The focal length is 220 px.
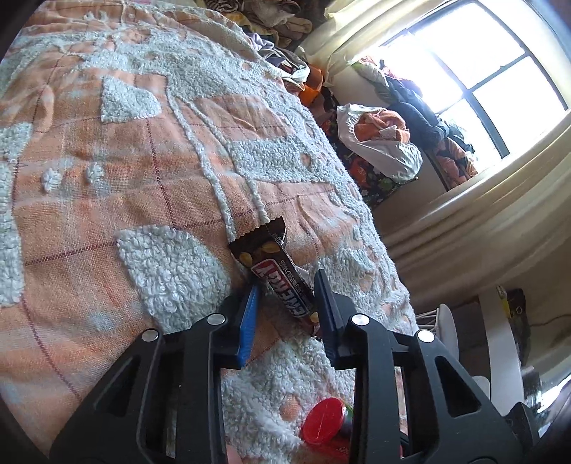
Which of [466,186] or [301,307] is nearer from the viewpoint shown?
[301,307]

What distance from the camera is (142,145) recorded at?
9.2cm

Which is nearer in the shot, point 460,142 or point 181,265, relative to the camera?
point 181,265

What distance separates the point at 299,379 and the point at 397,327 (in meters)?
0.152

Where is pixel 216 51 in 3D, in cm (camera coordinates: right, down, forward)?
(-9.0, -23.1, 21.1)

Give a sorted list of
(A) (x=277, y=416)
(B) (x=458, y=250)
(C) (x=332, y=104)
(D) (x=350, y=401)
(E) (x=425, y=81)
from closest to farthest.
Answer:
(A) (x=277, y=416)
(D) (x=350, y=401)
(B) (x=458, y=250)
(C) (x=332, y=104)
(E) (x=425, y=81)

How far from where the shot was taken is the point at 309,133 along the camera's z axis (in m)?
0.248

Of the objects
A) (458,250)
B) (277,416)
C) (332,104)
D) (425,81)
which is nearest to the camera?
(277,416)

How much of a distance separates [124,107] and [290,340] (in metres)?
0.166

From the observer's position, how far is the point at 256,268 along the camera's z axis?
0.338ft

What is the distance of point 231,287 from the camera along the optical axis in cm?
9.4

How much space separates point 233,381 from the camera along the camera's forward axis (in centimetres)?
7.4

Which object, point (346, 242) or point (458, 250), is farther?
point (458, 250)

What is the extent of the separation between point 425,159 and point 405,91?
0.471m

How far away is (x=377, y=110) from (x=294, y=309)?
108.0 centimetres

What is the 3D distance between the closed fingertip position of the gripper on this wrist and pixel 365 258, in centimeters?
8.8

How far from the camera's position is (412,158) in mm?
847

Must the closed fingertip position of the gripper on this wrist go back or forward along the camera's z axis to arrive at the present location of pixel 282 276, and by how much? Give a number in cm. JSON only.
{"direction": "back", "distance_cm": 2.8}

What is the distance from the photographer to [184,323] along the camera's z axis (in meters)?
0.072

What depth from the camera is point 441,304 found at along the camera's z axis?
2.371ft

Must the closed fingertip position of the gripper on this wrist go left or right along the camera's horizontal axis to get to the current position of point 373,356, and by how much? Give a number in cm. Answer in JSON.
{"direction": "right", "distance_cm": 2.8}

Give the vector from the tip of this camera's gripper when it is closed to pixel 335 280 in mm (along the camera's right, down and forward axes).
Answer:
(35, 2, 15)

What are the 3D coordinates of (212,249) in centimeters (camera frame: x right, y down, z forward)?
(-3.3, 1.0, 9.6)

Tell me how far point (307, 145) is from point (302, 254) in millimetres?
122

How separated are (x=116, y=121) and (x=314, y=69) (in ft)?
4.512

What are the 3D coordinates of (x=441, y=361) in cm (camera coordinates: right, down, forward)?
(5.4, 4.6, 5.1)

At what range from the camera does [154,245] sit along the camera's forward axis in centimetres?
7.8
